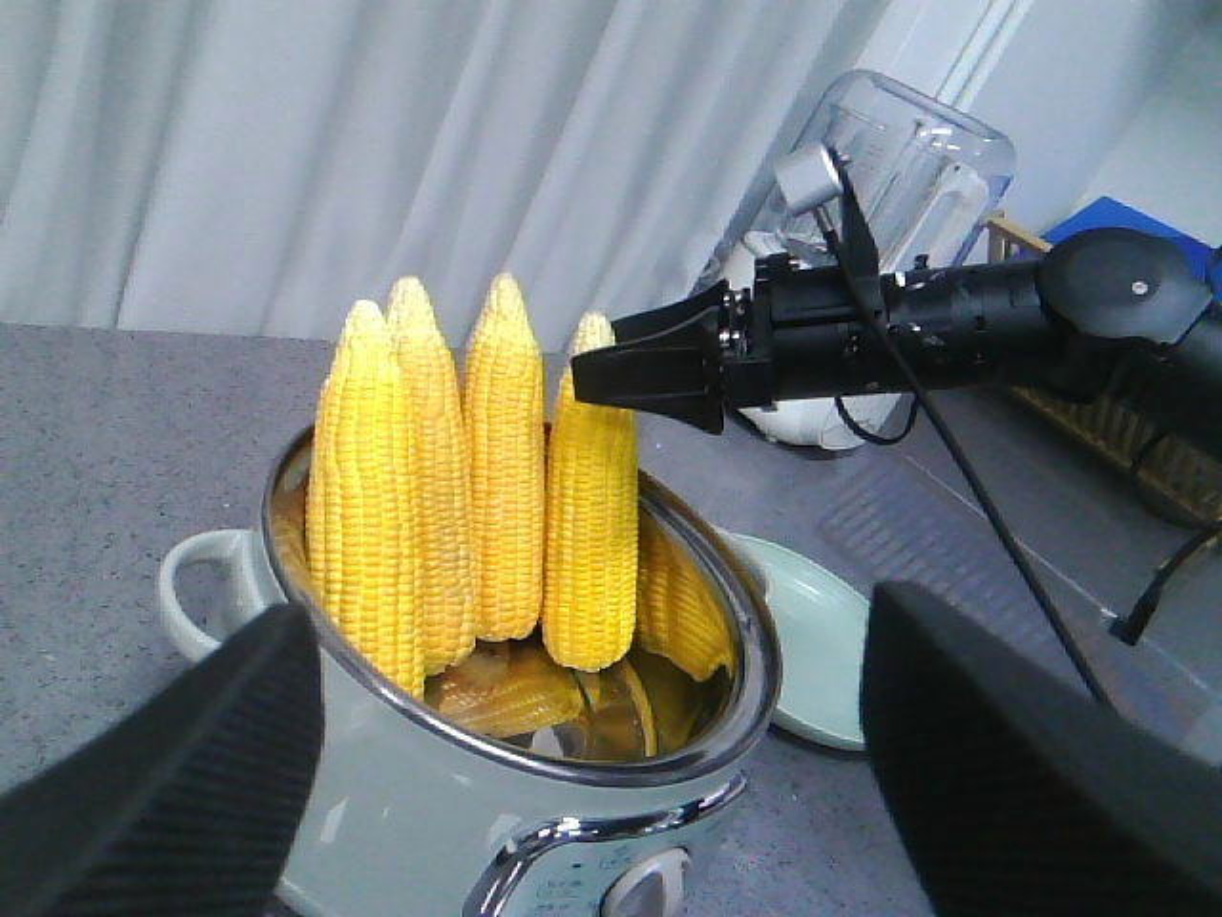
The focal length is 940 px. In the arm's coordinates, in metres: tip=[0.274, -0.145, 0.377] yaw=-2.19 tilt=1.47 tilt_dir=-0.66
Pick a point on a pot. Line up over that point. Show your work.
Pot: pixel (434, 816)
Where the gripper would land: below the image
Offset right in the image: about 0.028 m
Offset up in the image: about 0.131 m
Image right, in the arm's axes = (cos(yaw), sin(yaw)) = (cos(-2.19), sin(-2.19)) = (-0.580, -0.814)
Image up, in the arm's axes = (-sin(yaw), cos(yaw)) = (0.814, -0.580)
Move = offset right * image right + offset up * image up = 0.028 * (-0.580, -0.814) + 0.131 * (0.814, -0.580) = (0.090, -0.099) m
New position = tip + move = (0.274, -0.145) + (0.090, -0.099) = (0.364, -0.244) m
Distance to move = sqrt(0.090^2 + (-0.099)^2) = 0.134 m
Lined up already (within 0.02 m)? 0.134 >= 0.02, so no
